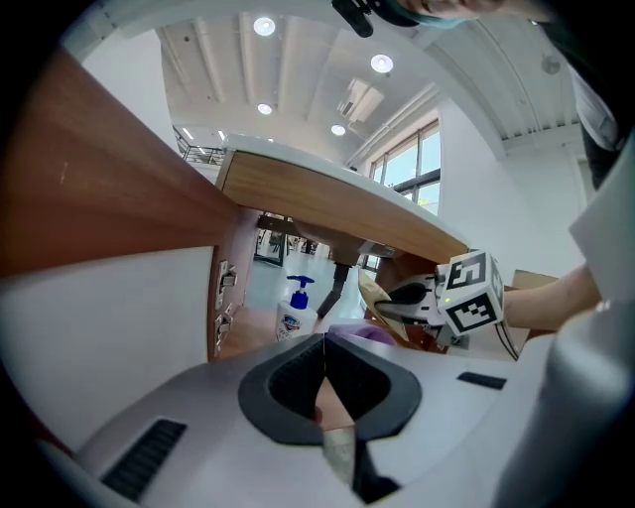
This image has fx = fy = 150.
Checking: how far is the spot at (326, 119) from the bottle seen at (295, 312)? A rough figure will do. about 292 inches
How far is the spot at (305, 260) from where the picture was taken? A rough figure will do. about 135 inches
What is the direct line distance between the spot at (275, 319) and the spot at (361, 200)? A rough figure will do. about 15 inches
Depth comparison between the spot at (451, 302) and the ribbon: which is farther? not visible
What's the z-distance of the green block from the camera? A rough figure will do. no green block visible
